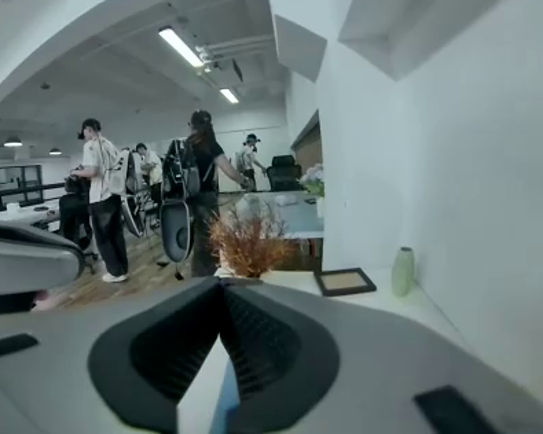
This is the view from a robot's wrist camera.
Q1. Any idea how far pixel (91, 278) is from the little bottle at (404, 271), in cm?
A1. approx 254.6 centimeters

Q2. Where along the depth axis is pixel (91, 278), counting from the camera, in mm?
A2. Roughly 1693 millimeters.

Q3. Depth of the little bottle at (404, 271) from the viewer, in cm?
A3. The camera is 50.9 centimeters from the little bottle at (404, 271).

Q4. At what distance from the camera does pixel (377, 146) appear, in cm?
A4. Roughly 58.1 centimeters from the viewpoint.

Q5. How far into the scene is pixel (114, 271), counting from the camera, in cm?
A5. Its depth is about 168.0 centimeters.

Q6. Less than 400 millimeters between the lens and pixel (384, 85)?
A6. no

